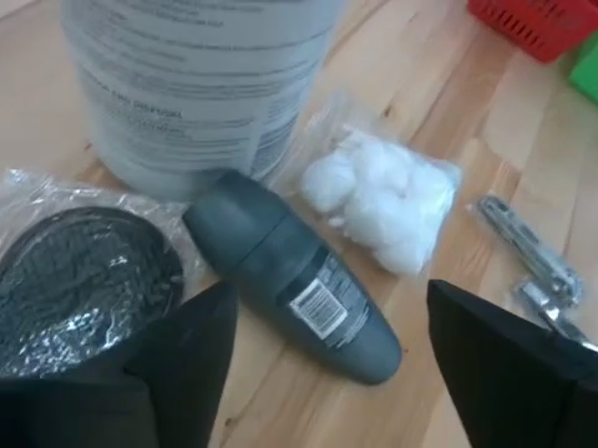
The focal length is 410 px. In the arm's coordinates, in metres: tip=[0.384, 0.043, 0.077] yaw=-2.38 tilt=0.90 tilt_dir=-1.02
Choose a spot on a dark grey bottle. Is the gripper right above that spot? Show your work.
Dark grey bottle: pixel (264, 250)
Going straight down, the gripper lands at: (275, 362)
Gap right in the picture ≈ -0.014 m
Gap up in the picture ≈ 0.034 m
Picture right, in the arm's axes = (cos(yaw), sin(yaw)) = (cos(-2.38), sin(-2.38)) = (-0.724, -0.690)
Picture up, in the arm's axes = (-sin(yaw), cos(yaw)) = (0.690, -0.724)
Move = gap right × picture right + gap up × picture up = -0.014 × (-0.724, -0.690) + 0.034 × (0.690, -0.724) = (0.034, -0.015) m
New position = tip + move = (0.384, 0.043) + (0.034, -0.015) = (0.418, 0.028) m
Length of the move = √(0.034² + (-0.015)²) = 0.037 m
Lined up (within 0.02 m)? 0.037 ≥ 0.02, so no
